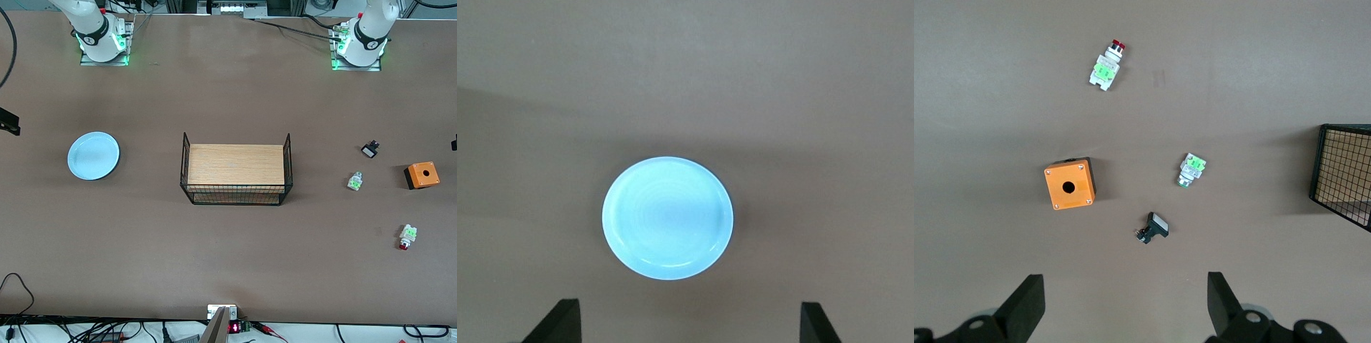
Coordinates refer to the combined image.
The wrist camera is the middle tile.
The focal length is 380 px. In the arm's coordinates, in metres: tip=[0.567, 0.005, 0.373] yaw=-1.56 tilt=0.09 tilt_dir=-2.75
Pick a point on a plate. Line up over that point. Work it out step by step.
Plate: pixel (669, 216)
Going straight down, the gripper lands at: (699, 164)
Error right in the image ≈ -0.045 m
Error up in the image ≈ -0.077 m
Image right, in the arm's axes = (cos(yaw), sin(yaw)) = (cos(-1.56), sin(-1.56)) = (0.011, -1.000)
Image up, in the arm's axes = (-sin(yaw), cos(yaw)) = (1.000, 0.011)
Move = error right × image right + error up × image up = -0.045 × (0.011, -1.000) + (-0.077) × (1.000, 0.011) = (-0.077, 0.044) m
Goal = tip + move = (0.567, 0.005) + (-0.077, 0.044) = (0.490, 0.049) m
Distance to move = √((-0.077)² + 0.044²) = 0.089 m
Lined up before moving (within 0.02 m)? 0.089 ≥ 0.02, so no
